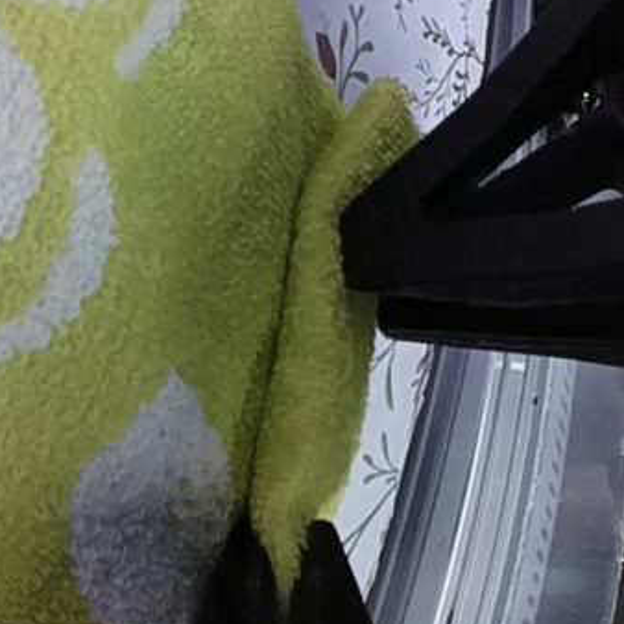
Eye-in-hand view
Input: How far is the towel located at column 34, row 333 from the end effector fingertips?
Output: 58 mm.
